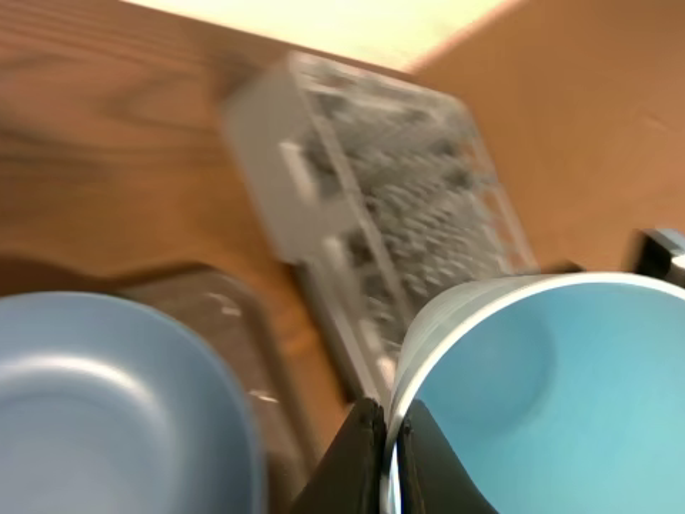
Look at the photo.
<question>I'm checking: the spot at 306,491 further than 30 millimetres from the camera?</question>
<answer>Yes.</answer>
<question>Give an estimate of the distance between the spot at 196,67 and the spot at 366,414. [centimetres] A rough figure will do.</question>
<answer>Roughly 46 centimetres.</answer>
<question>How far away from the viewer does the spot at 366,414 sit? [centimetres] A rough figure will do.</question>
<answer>Maybe 8 centimetres.</answer>
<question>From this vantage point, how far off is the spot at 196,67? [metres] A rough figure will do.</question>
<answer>Looks like 0.46 metres.</answer>
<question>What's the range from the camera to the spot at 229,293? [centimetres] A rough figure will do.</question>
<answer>Estimated at 39 centimetres.</answer>
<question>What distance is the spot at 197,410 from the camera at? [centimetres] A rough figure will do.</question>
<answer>Roughly 30 centimetres from the viewpoint.</answer>
